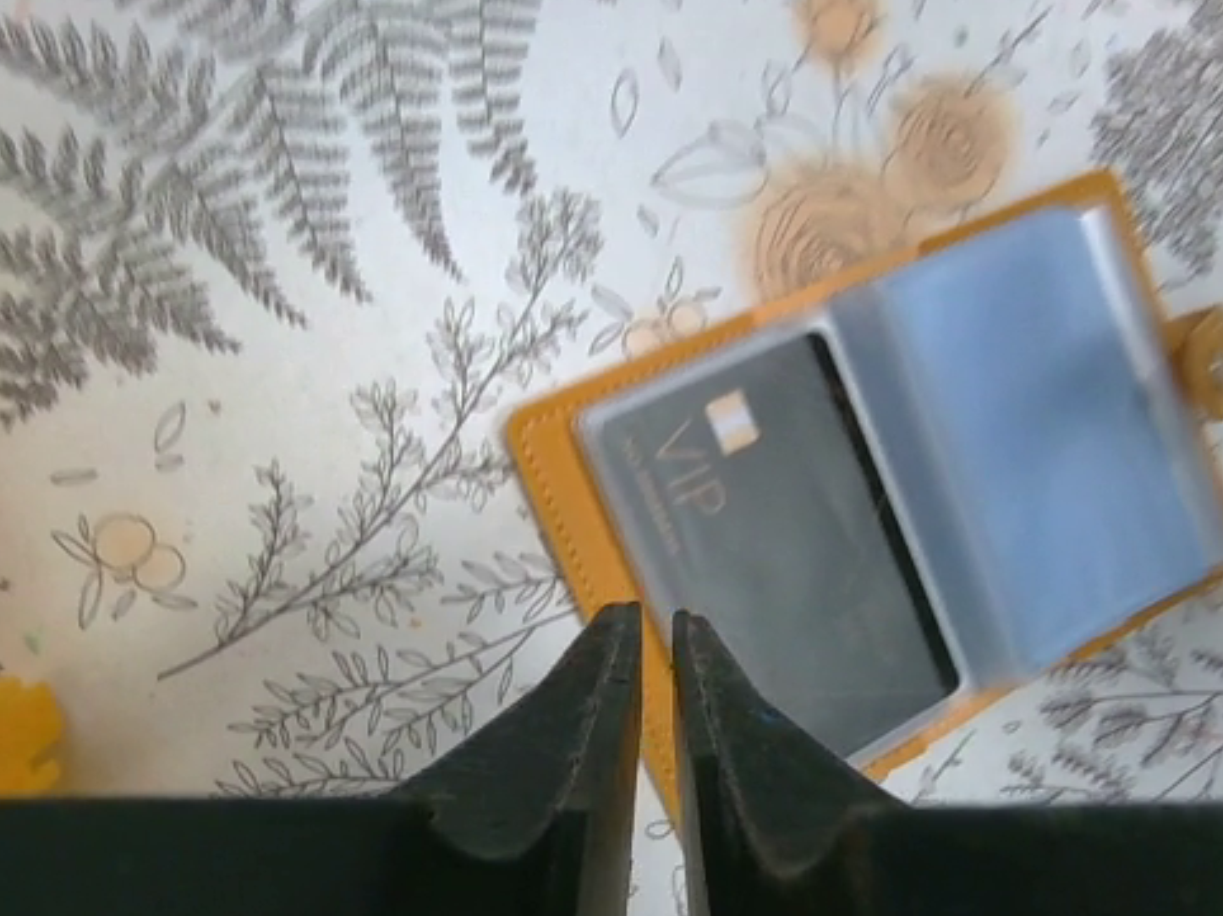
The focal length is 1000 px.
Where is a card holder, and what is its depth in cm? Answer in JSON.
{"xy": [1008, 379], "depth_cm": 21.9}
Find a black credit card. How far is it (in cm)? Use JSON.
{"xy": [739, 480], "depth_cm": 20.4}
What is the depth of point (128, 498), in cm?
17.7
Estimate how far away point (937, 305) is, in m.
0.21
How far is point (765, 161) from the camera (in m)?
0.21
